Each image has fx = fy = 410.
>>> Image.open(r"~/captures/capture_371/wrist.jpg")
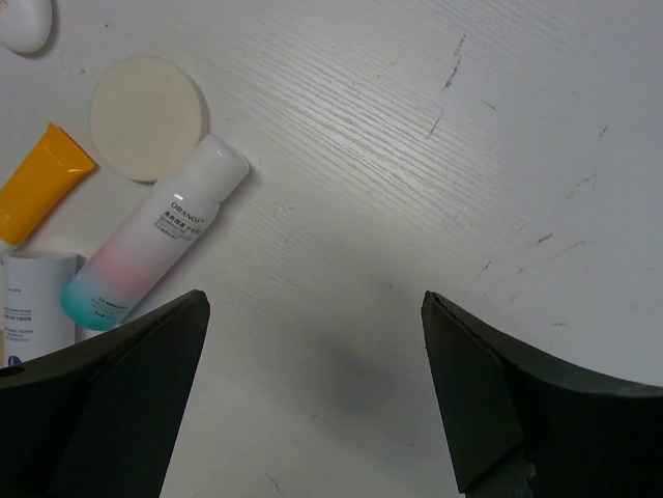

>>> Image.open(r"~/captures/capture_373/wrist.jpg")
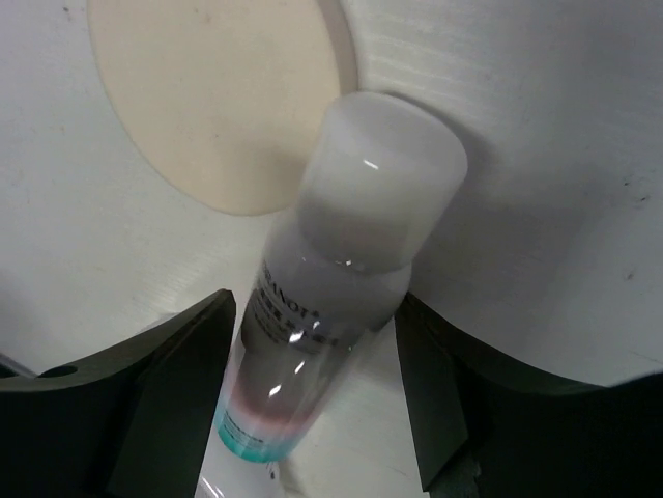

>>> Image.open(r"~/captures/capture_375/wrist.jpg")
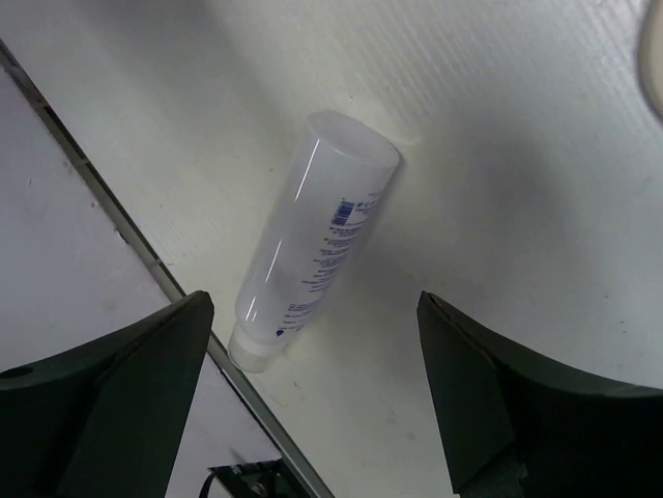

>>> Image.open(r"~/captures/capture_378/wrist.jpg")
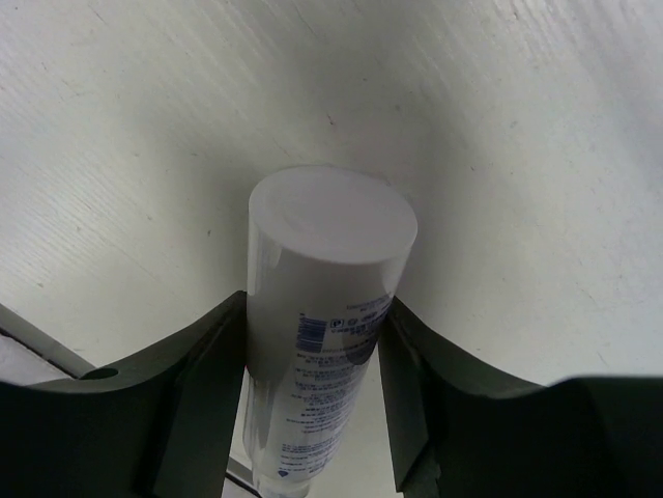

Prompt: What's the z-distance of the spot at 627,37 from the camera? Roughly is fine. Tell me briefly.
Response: 9 cm or so.

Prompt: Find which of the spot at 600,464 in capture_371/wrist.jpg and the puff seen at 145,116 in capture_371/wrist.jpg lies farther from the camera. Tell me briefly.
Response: Farther: the puff seen at 145,116 in capture_371/wrist.jpg

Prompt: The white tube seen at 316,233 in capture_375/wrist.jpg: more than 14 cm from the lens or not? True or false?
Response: True

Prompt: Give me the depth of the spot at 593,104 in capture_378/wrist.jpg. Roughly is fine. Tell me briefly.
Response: Somewhere near 10 cm.

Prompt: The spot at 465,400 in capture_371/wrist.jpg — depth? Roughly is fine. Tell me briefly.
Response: Depth: 11 cm.

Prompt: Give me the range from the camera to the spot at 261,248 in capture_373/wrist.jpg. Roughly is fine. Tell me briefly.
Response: Approximately 17 cm.

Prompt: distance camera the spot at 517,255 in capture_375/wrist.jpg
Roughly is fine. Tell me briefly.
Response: The depth is 19 cm.

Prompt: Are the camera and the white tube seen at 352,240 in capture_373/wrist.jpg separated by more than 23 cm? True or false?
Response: False

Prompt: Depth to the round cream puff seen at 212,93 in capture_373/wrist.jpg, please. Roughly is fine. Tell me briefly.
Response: I'd estimate 12 cm.

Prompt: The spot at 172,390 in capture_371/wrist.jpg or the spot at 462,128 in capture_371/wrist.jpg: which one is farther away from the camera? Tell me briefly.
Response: Looks like the spot at 462,128 in capture_371/wrist.jpg.

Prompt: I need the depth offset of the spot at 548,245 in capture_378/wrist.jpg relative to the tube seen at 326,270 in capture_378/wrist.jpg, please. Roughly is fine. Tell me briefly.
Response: About 3 cm further away.

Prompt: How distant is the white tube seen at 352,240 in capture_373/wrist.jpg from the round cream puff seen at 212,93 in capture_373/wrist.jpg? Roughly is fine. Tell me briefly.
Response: They're about 6 cm apart.

